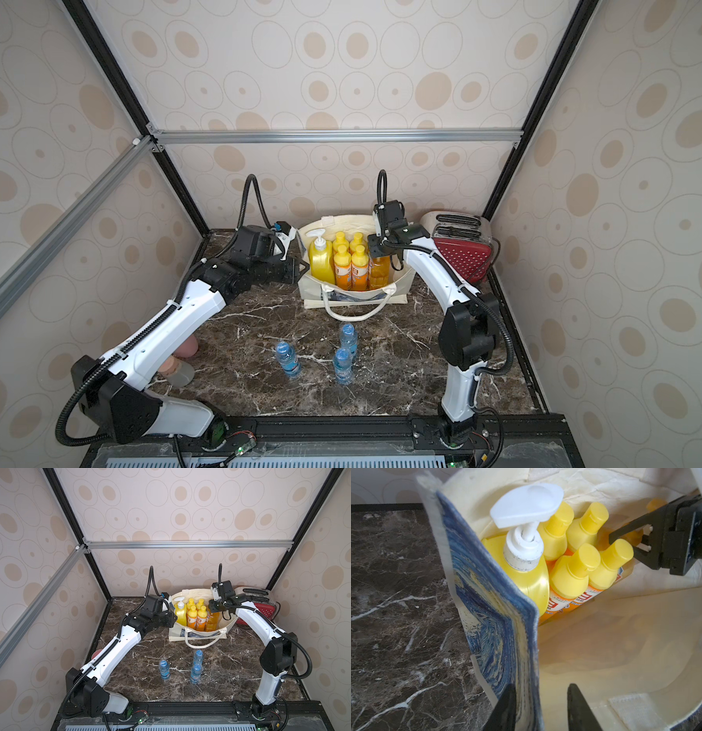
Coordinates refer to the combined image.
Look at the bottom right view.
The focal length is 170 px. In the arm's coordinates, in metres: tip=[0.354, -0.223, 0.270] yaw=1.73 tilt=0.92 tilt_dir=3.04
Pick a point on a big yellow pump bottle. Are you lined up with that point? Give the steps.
Big yellow pump bottle: at (527, 572)
Going straight down, the gripper lands at: (498, 681)
Error right in the image ≈ -0.003 m
Error up in the image ≈ 0.094 m
Image right, in the arm's axes = (cos(yaw), sin(yaw)) = (cos(1.73), sin(1.73)) = (-0.159, 0.987)
Image up, in the arm's axes = (-sin(yaw), cos(yaw)) = (-0.987, -0.159)
Move = error right × image right + error up × image up = -0.003 × (-0.159, 0.987) + 0.094 × (-0.987, -0.159) = (-0.092, -0.018) m
Goal = tip + move = (0.354, -0.223) + (-0.092, -0.018) = (0.262, -0.241) m
Length of the move = √((-0.092)² + (-0.018)²) = 0.094 m
Lined up (within 0.02 m)? 0.094 ≥ 0.02, so no
